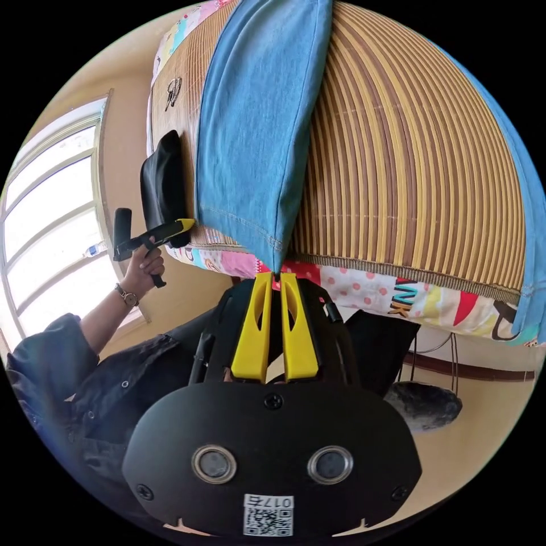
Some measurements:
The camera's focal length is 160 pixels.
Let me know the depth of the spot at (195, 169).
about 9.8 inches
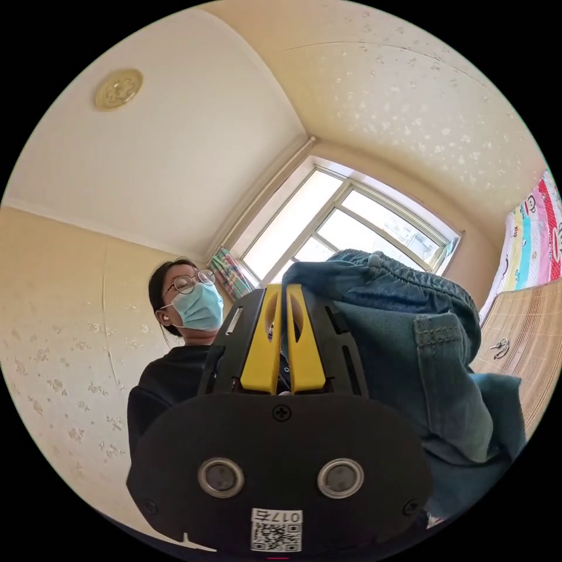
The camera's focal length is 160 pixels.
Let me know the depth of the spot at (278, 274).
about 83.6 inches
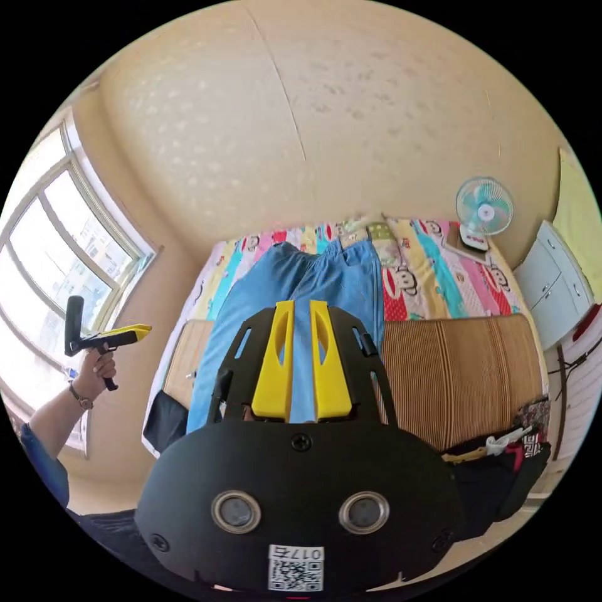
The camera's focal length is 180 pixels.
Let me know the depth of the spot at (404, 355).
about 24.6 inches
